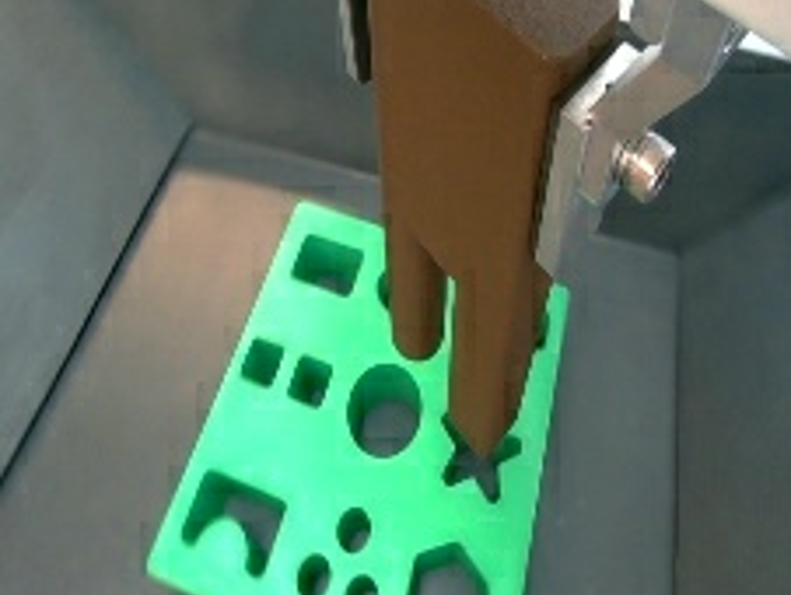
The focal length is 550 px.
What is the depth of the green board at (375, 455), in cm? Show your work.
Physical size ~ 22.5 cm
Opposite edges: (217, 402), (532, 509)
Apparent size = sqrt((532 - 217)**2 + (509 - 402)**2) = 333 px
Distance from the camera = focal length * physical size / apparent size = 550 * 22.5 / 333 = 37.2 cm
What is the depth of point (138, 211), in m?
0.513
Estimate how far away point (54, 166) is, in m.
0.473
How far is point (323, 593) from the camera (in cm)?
36.6
